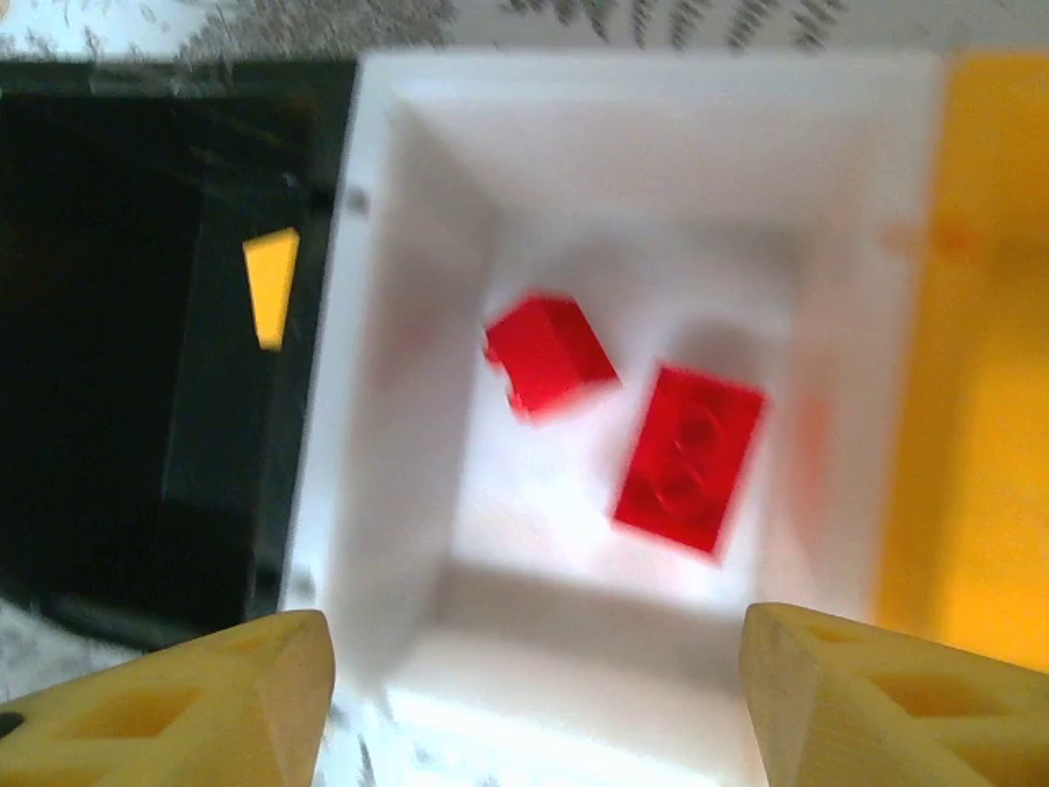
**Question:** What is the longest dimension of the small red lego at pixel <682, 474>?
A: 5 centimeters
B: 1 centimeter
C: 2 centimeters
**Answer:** A

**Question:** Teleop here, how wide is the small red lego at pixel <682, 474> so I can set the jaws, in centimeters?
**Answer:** 3 centimeters

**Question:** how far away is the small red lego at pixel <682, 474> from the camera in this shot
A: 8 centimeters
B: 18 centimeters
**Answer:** B

